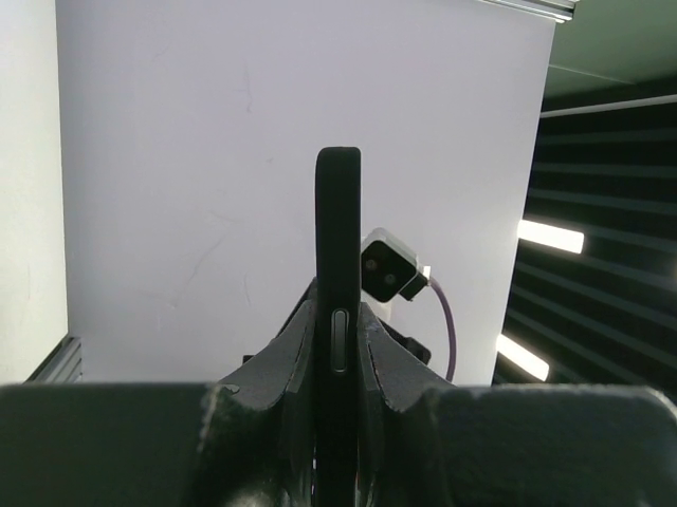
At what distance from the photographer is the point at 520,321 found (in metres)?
2.713

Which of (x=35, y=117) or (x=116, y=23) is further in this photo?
(x=116, y=23)

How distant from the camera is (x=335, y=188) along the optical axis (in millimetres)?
107

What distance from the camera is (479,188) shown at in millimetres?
895

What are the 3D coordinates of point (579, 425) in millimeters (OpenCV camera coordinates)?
(19, 13, 32)

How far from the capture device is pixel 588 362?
2.227 meters

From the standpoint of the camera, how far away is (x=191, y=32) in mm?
699

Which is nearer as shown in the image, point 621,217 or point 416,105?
point 416,105

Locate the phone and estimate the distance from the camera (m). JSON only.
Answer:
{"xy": [339, 232], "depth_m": 0.108}

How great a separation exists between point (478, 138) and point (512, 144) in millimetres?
85

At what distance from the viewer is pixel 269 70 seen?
0.743m

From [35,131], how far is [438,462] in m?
0.687

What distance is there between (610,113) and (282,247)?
6.688ft

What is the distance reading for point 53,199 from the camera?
2.020 feet

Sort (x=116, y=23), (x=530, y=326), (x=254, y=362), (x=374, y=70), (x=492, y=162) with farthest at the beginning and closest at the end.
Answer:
1. (x=530, y=326)
2. (x=492, y=162)
3. (x=374, y=70)
4. (x=116, y=23)
5. (x=254, y=362)

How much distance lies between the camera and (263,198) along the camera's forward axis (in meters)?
0.791

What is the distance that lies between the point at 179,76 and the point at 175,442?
2.619ft

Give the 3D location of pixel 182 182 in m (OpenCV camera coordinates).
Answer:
(-0.285, -0.141, 0.749)
